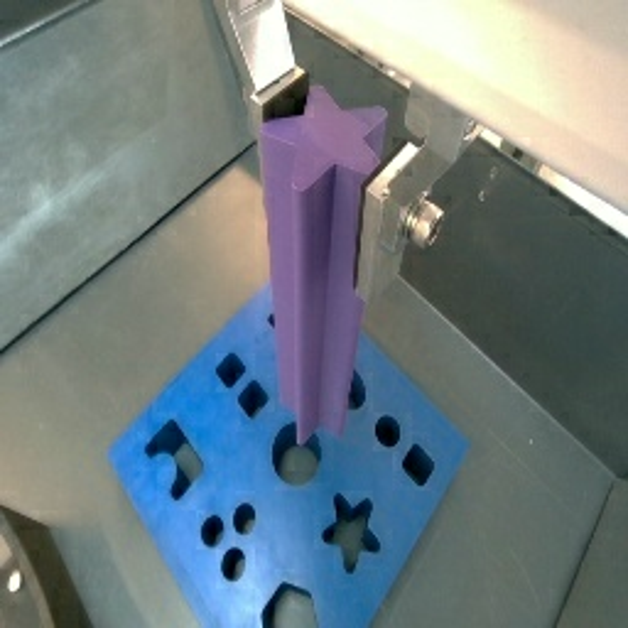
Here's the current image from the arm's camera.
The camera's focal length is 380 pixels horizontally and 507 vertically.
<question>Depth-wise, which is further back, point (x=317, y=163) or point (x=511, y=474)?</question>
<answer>Point (x=511, y=474).</answer>
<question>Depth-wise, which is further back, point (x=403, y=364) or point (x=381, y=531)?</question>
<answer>Point (x=403, y=364).</answer>
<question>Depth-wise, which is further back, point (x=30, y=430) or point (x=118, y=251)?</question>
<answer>Point (x=118, y=251).</answer>
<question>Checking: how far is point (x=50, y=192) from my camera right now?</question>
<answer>455 millimeters.</answer>
